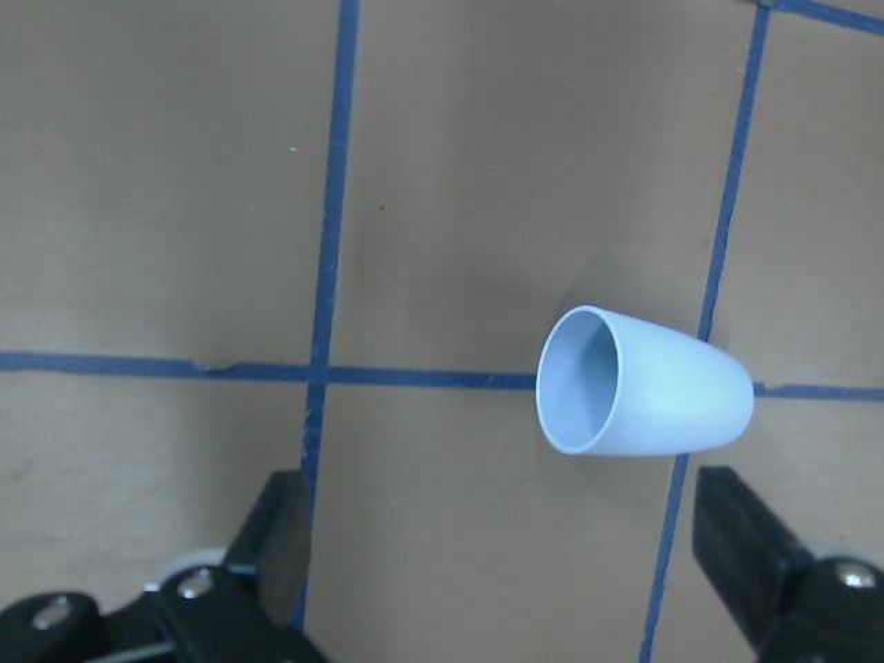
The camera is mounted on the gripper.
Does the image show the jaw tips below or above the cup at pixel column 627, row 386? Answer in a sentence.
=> The jaw tips appear below the cup at pixel column 627, row 386 in the image.
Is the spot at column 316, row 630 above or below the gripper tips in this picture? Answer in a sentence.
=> The spot at column 316, row 630 appears below the gripper tips in the picture.
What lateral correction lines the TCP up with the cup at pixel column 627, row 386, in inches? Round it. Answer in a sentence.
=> For the fingers to line up with the cup at pixel column 627, row 386, the hand should shift 3 in to the right.
